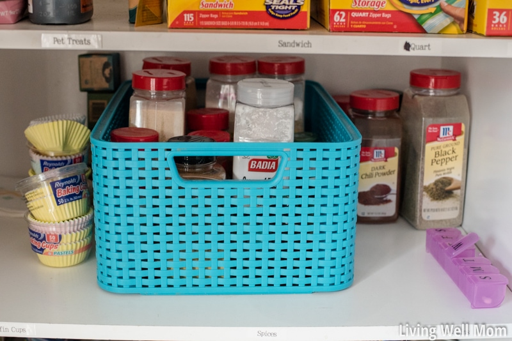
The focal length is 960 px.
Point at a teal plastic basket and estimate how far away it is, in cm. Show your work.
Pixel: (227, 211)
Opposite edges: (95, 217), (356, 205)
Size in pixels = √((356 - 95)² + (217 - 205)²) = 261 px
Actual size ≈ 27.9 cm
Depth = focal length × actual size / size in pixels = 960 × 27.9 / 261 = 102.6 cm
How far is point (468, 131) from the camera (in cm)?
119.1
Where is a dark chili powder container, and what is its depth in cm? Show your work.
Pixel: (377, 154)
Opposite edges: (376, 90), (380, 222)
Size in pixels = √((380 - 376)² + (222 - 90)²) = 132 px
Actual size ≈ 16.5 cm
Depth = focal length × actual size / size in pixels = 960 × 16.5 / 132 = 120.0 cm
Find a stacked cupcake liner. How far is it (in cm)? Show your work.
Pixel: (58, 190)
Opposite edges: (56, 116), (61, 267)
Size in pixels = √((61 - 56)² + (267 - 116)²) = 151 px
Actual size ≈ 17.2 cm
Depth = focal length × actual size / size in pixels = 960 × 17.2 / 151 = 109.4 cm
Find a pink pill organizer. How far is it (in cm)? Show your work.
Pixel: (467, 267)
Opposite edges: (432, 228), (500, 303)
Size in pixels = √((500 - 432)² + (303 - 228)²) = 101 px
Actual size ≈ 11.3 cm
Depth = focal length × actual size / size in pixels = 960 × 11.3 / 101 = 107.4 cm
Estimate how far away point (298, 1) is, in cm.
100.2
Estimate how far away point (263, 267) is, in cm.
103.9
